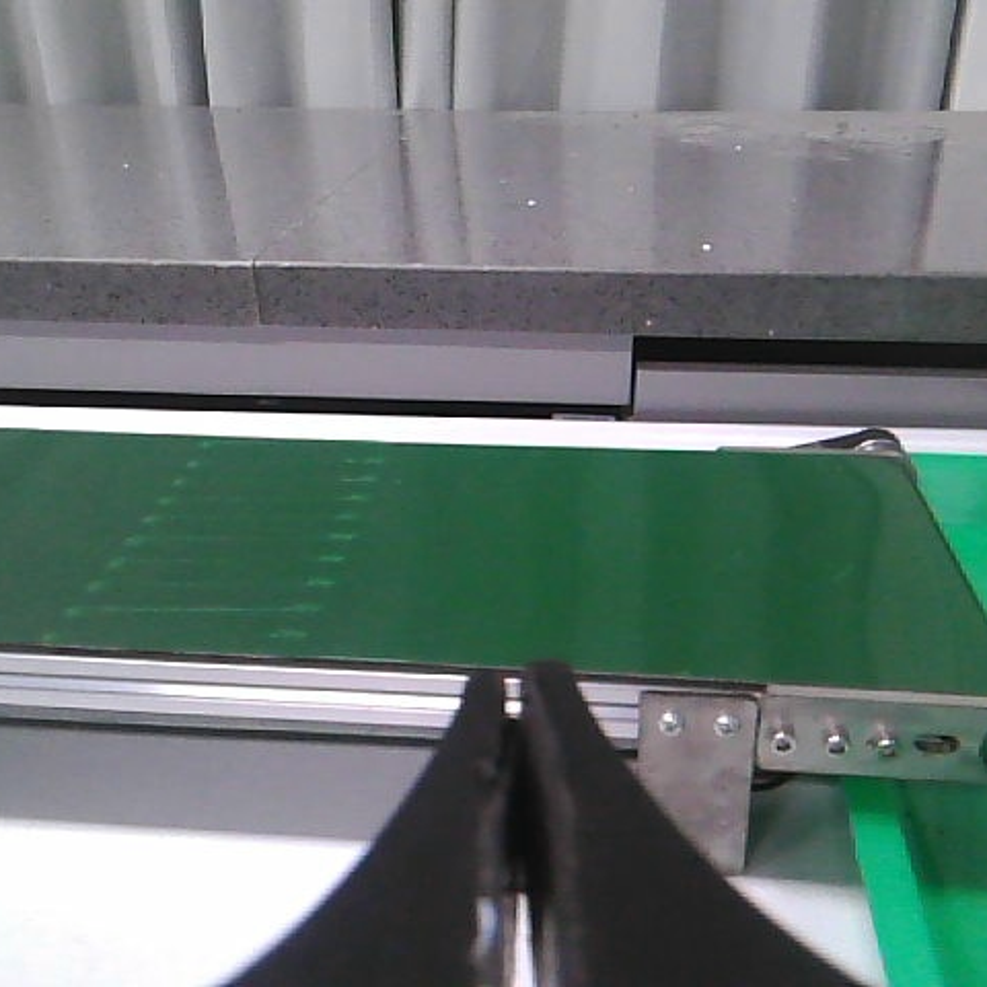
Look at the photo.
**Question:** How far do I shift left or right to line up with the metal bracket at (696, 735)?
**Answer:** right 5.1 centimetres

**Question:** Forward distance along the tool axis, fingertips to the metal bracket at (696, 735)?
**Answer:** 14.7 centimetres

